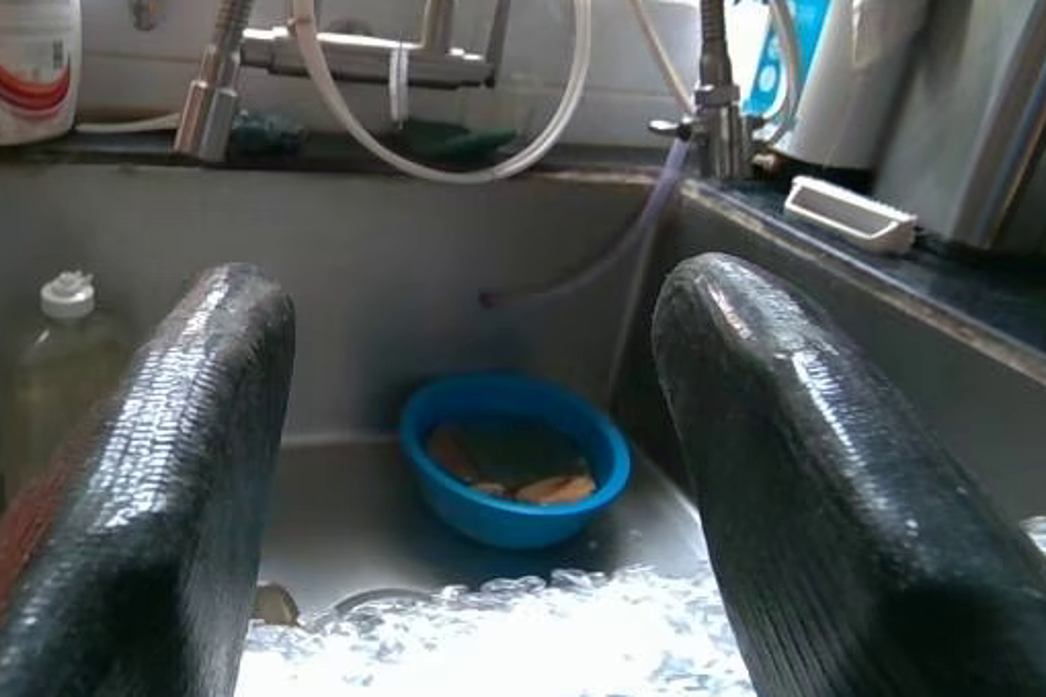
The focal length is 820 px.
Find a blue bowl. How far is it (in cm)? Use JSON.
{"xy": [497, 521], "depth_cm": 53.0}
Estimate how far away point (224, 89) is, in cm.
36.7
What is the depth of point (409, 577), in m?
0.521
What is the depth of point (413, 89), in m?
0.583
